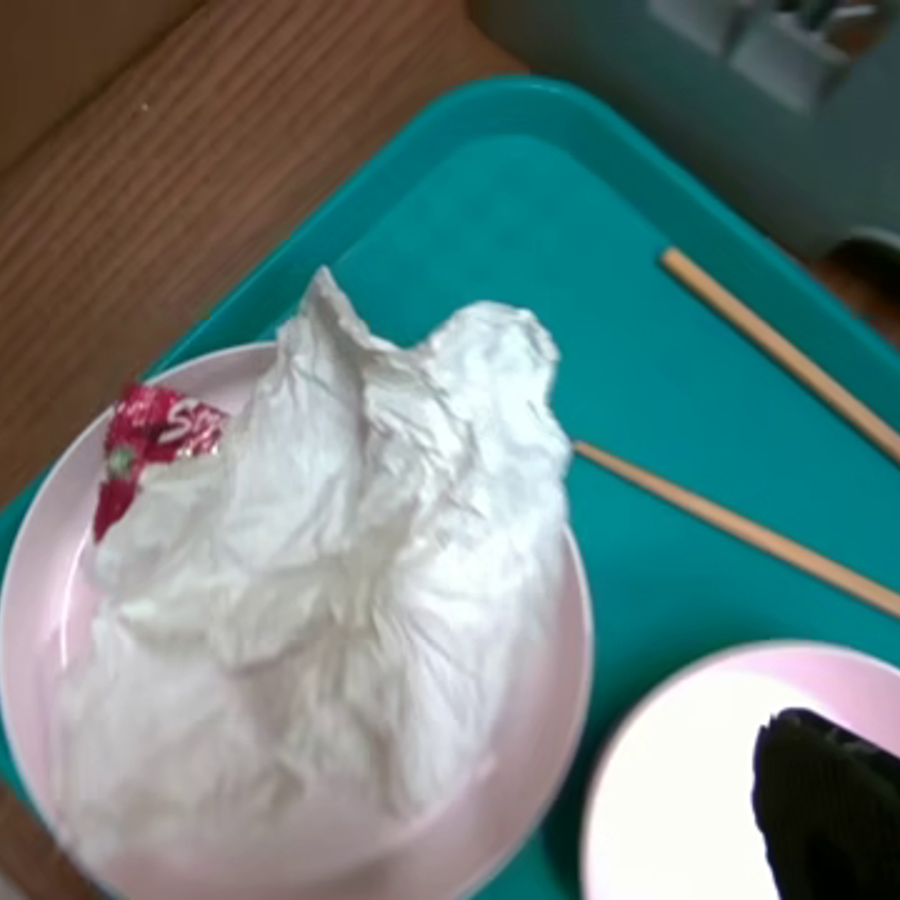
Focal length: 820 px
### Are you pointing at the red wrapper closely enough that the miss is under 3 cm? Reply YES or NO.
NO.

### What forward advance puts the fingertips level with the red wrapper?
Roughly 15.1 cm ahead of the tips.

